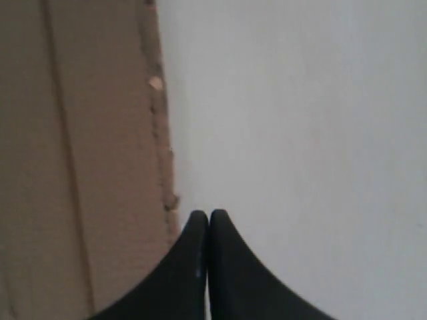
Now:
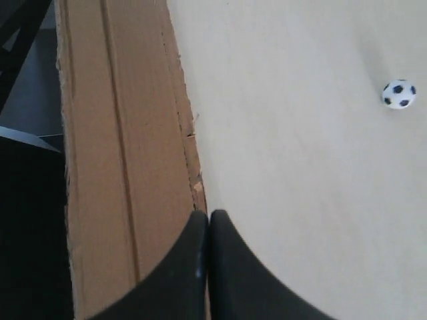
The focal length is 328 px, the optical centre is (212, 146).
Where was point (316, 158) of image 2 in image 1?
[314, 66]
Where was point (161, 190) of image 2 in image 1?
[98, 83]
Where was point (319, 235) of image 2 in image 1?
[297, 160]
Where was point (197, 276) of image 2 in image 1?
on the gripper
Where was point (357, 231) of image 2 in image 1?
[342, 161]
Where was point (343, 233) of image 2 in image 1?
[325, 161]
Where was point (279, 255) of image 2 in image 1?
[244, 179]
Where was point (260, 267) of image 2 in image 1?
on the gripper
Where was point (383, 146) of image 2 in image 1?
[399, 61]
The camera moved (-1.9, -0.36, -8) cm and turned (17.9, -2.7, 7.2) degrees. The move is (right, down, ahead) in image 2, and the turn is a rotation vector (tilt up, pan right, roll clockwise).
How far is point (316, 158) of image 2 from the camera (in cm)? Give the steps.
Match in image 1: (314, 66)
Lens distortion: small
With the camera's turn undone = (314, 66) rotated by (-17.9, 2.7, -7.2) degrees = (323, 157)
Disparity in x = 323 − 316 = 7 px, too small to triangulate
Estimated depth ≈ 37.8 cm
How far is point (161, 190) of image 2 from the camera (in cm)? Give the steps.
Match in image 1: (98, 83)
Lens distortion: small
With the camera's turn undone = (98, 83) rotated by (-17.9, 2.7, -7.2) degrees = (115, 200)
Disparity in x = 115 − 161 = -46 px
Pixels from centre = 115 − 212 = -97 px
Depth = (focal length × move right − pixels from centre × move ahead) / disparity = (328 × (-1.9) − (-97) × (-8)) / (-46) = (-623.2 − 776) / (-46) = -1399.2 / (-46) = 30.4 cm
